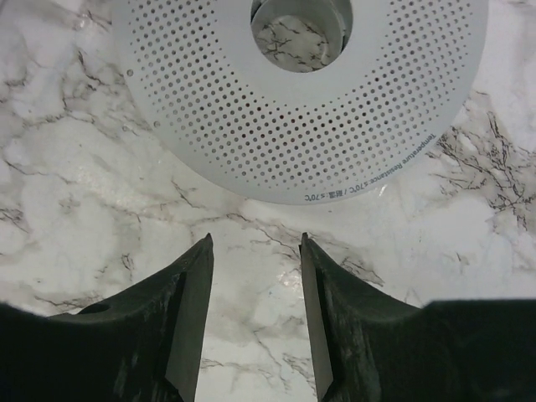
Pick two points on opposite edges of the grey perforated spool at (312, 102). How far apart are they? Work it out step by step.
Physical span ≈ 17.8 cm
Edge pixels: (136, 102), (461, 102)
Span in the image = 461 - 136 = 325 px
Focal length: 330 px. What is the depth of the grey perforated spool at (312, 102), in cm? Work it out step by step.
Distance = focal length · physical span / span in the image = 330 · 17.8 / 325 = 18.1 cm
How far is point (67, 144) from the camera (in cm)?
24.3
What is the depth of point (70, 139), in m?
0.243
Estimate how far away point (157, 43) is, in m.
0.172
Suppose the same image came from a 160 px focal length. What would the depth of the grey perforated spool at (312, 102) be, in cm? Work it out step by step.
Distance = focal length · physical span / span in the image = 160 · 17.8 / 325 = 8.8 cm
